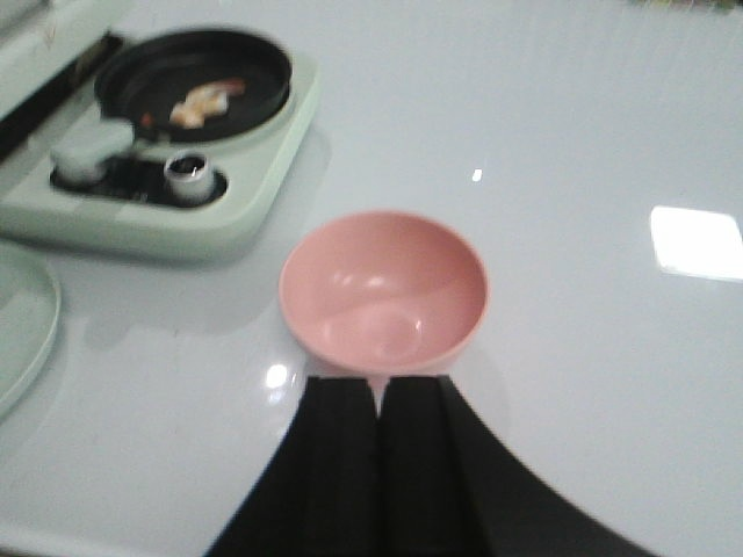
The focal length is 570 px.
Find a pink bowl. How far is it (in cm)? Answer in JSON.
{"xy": [383, 289], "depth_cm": 41.7}
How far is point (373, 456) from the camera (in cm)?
8.6
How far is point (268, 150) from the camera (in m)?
0.457
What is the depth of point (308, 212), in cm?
49.9
